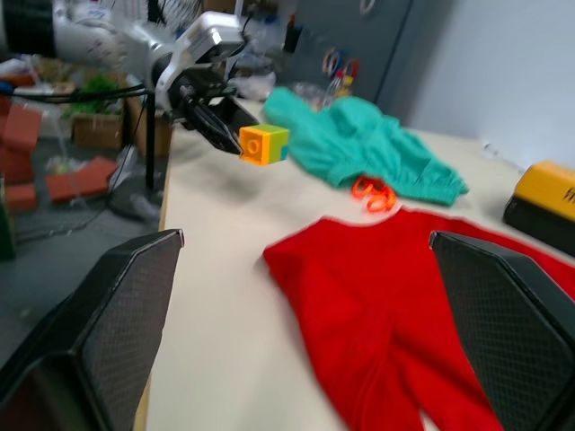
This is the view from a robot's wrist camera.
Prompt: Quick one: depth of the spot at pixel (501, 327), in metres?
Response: 0.069 metres

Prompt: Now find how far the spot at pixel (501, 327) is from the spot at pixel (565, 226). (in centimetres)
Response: 49.0 centimetres

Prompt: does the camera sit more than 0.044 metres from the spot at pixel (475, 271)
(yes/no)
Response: yes

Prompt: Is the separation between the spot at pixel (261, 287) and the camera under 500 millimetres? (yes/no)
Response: yes

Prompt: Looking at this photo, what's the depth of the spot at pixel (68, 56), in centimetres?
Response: 35.7 centimetres

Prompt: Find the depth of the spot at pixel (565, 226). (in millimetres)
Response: 445 millimetres

